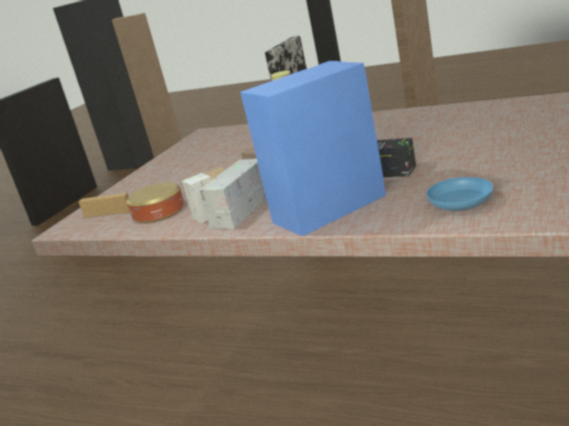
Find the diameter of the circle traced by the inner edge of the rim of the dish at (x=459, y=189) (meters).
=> 0.078 m
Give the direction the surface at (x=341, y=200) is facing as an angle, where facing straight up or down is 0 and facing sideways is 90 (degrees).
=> 90 degrees
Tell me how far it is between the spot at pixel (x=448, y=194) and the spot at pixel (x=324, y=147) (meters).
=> 0.174 m
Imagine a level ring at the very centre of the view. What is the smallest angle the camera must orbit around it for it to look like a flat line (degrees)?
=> 22 degrees
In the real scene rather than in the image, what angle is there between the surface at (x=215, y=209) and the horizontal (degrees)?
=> 90 degrees
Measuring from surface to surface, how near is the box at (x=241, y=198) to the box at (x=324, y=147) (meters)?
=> 0.052 m
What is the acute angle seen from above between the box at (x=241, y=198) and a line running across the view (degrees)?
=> 63 degrees
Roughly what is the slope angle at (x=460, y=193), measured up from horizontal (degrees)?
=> 1 degree
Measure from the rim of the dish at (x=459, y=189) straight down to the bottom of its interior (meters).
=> 0.013 m
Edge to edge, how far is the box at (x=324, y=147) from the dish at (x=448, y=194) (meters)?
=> 0.068 m
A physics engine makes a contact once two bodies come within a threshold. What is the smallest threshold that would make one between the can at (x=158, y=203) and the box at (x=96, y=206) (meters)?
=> 0.016 m
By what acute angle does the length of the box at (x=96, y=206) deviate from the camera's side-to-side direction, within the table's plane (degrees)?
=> 10 degrees
